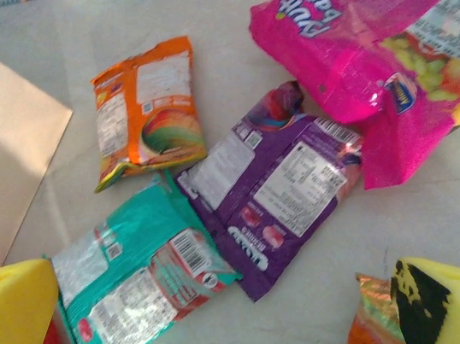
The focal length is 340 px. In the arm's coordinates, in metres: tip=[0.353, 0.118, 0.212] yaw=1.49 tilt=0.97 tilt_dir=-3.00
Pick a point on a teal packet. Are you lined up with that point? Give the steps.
Teal packet: pixel (132, 272)
Where the gripper would land if lowered straight down: (298, 304)
Error right in the picture ≈ -0.127 m
Error up in the picture ≈ 0.025 m
Picture right, in the arm's axes = (cos(yaw), sin(yaw)) = (cos(1.49), sin(1.49)) = (0.081, 0.997)
Picture up, in the arm's axes = (-sin(yaw), cos(yaw)) = (-0.997, 0.081)
Move = error right · picture right + error up · picture up = -0.127 · (0.081, 0.997) + 0.025 · (-0.997, 0.081) = (-0.035, -0.125) m
New position = tip + move = (0.353, 0.118) + (-0.035, -0.125) = (0.318, -0.007) m
Length of the move = √((-0.035)² + (-0.125)²) = 0.130 m
Lined up (within 0.02 m)? 0.130 ≥ 0.02, so no
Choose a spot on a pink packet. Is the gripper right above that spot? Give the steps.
Pink packet: pixel (358, 38)
Where the gripper would land if lowered straight down: (298, 304)
Error right in the picture ≈ 0.074 m
Error up in the picture ≈ 0.183 m
Picture right, in the arm's axes = (cos(yaw), sin(yaw)) = (cos(1.49), sin(1.49)) = (0.081, 0.997)
Picture up, in the arm's axes = (-sin(yaw), cos(yaw)) = (-0.997, 0.081)
Move = error right · picture right + error up · picture up = 0.074 · (0.081, 0.997) + 0.183 · (-0.997, 0.081) = (-0.176, 0.089) m
New position = tip + move = (0.353, 0.118) + (-0.176, 0.089) = (0.177, 0.207) m
Length of the move = √((-0.176)² + 0.089²) = 0.197 m
Lined up (within 0.02 m)? 0.197 ≥ 0.02, so no
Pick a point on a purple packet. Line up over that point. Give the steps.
Purple packet: pixel (277, 187)
Where the gripper would land if lowered straight down: (298, 304)
Error right in the picture ≈ -0.004 m
Error up in the picture ≈ 0.084 m
Picture right, in the arm's axes = (cos(yaw), sin(yaw)) = (cos(1.49), sin(1.49)) = (0.081, 0.997)
Picture up, in the arm's axes = (-sin(yaw), cos(yaw)) = (-0.997, 0.081)
Move = error right · picture right + error up · picture up = -0.004 · (0.081, 0.997) + 0.084 · (-0.997, 0.081) = (-0.084, 0.003) m
New position = tip + move = (0.353, 0.118) + (-0.084, 0.003) = (0.269, 0.121) m
Length of the move = √((-0.084)² + 0.003²) = 0.084 m
Lined up already (within 0.02 m)? 0.084 ≥ 0.02, so no
